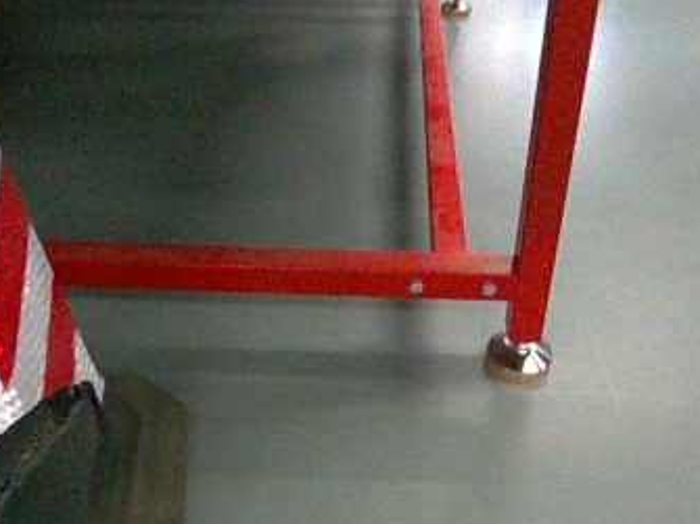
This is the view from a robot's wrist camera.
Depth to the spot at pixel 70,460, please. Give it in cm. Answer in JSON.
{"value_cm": 9.6}
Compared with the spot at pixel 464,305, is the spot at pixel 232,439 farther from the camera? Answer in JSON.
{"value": false}
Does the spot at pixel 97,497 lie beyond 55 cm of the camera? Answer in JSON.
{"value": true}
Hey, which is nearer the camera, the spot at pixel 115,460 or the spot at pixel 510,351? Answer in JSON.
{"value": "spot at pixel 115,460"}
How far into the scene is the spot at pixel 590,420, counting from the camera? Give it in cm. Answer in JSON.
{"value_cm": 94.2}
